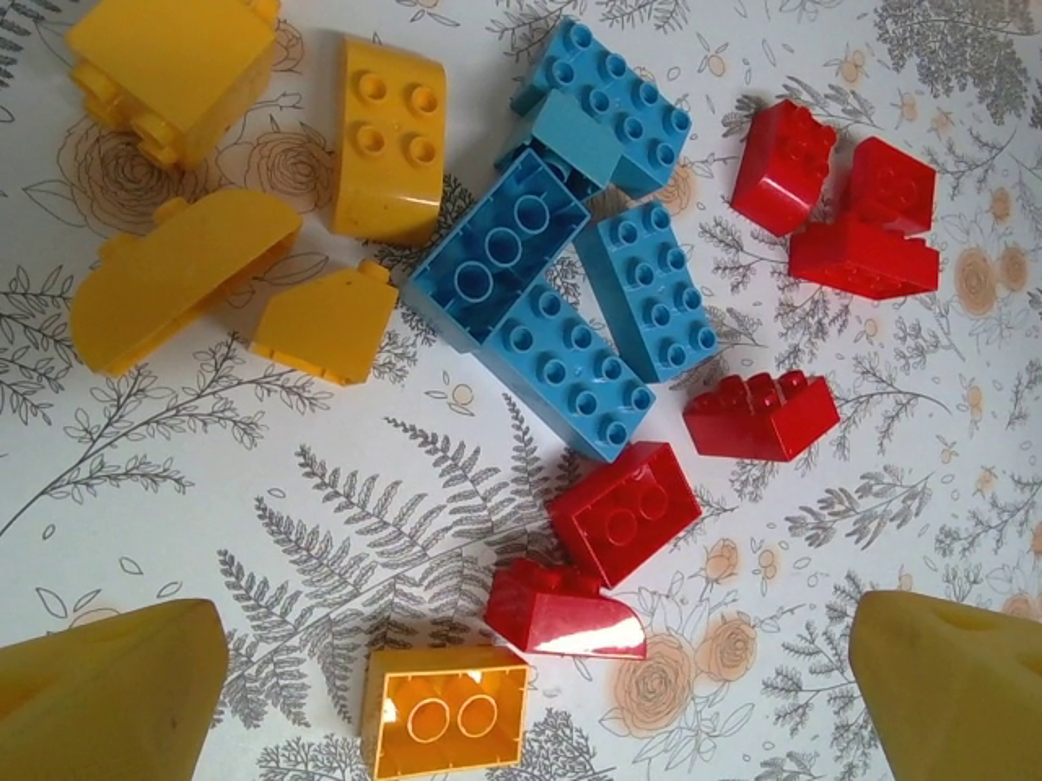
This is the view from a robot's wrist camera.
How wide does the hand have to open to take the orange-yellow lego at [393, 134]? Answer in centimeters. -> 3.1
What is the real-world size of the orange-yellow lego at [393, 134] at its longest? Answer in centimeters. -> 6.0
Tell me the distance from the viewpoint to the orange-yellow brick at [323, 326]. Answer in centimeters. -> 17.2
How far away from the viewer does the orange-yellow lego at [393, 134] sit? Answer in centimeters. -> 19.4
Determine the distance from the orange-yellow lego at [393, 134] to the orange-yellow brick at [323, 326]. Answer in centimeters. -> 6.7
